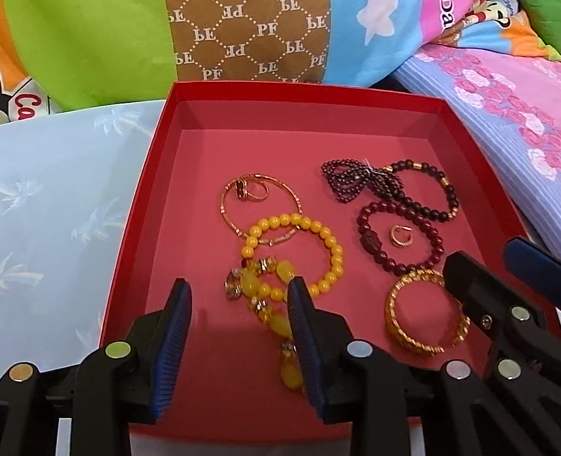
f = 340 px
what's the real distance the point at <77, 250> to the point at <43, 310>
Answer in inches. -> 1.9
Estimate the distance between the camera and the point at <43, 310>. Answer in inches. -> 6.6
Which object, the point at <53, 50> or the point at <134, 254>, has more distance to the camera? -> point at <53, 50>
For this image, determine the depth of the point at <447, 348>. Answer in inches. -> 7.1
What's the depth of the point at <97, 53> in this frame? Answer in inches. -> 8.9
5 inches — is the point at <430, 149> closer than that to the camera? -> No
How far are the point at <447, 348> and the point at <134, 254> from each other? Answer in inches. -> 7.5
please estimate depth for the point at <77, 250>
Answer in inches. -> 7.8
